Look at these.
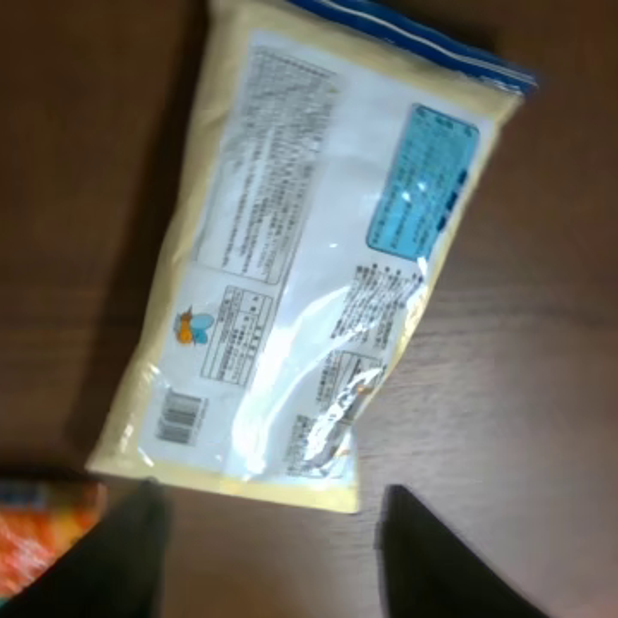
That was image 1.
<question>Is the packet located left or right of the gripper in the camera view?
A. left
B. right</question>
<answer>B</answer>
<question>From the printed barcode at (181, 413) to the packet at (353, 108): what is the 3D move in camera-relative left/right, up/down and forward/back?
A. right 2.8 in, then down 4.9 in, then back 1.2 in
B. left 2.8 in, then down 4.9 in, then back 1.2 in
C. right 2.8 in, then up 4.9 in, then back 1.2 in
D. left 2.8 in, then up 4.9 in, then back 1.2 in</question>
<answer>C</answer>
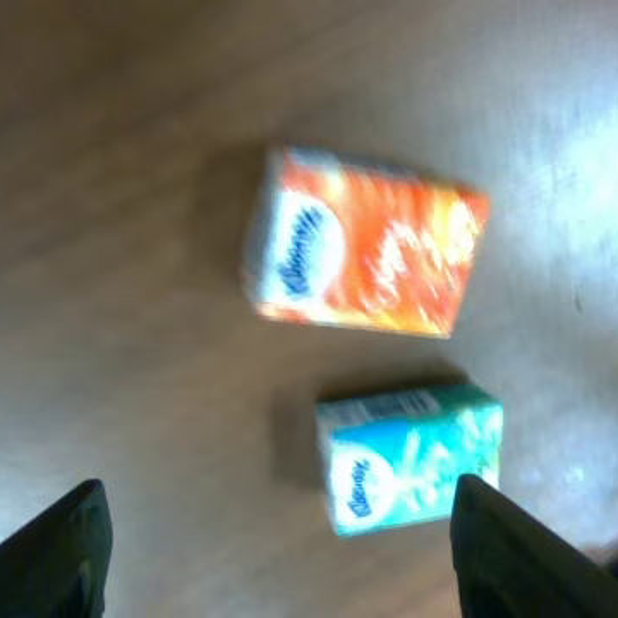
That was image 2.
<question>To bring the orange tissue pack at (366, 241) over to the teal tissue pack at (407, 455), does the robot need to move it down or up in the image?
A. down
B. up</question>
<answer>A</answer>
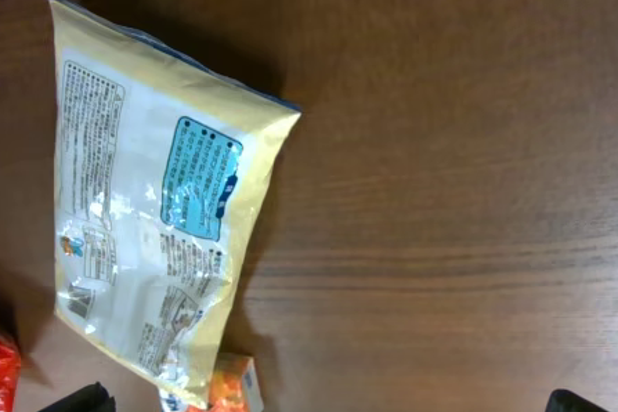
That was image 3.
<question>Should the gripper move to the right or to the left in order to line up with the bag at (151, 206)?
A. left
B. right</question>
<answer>A</answer>
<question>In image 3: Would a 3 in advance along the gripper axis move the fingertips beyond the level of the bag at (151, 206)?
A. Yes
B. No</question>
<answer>B</answer>
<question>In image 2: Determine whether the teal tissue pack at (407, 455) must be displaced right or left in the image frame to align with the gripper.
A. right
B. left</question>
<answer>B</answer>
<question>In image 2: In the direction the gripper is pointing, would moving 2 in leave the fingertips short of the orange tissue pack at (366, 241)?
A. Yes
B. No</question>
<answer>A</answer>
